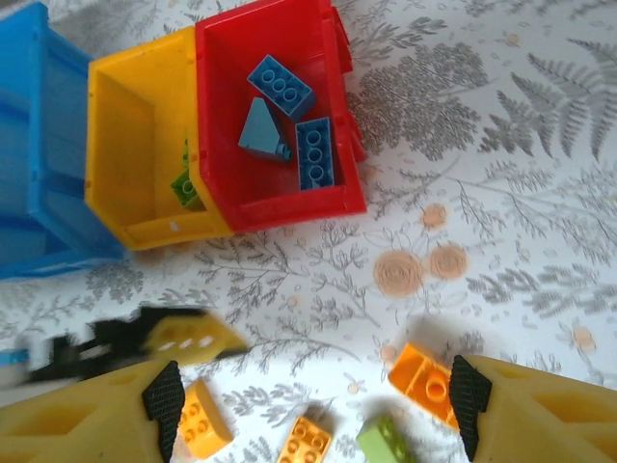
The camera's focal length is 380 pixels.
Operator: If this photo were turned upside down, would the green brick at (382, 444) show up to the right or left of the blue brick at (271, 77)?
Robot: left
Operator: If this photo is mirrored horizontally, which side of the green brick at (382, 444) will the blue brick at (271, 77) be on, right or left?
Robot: right
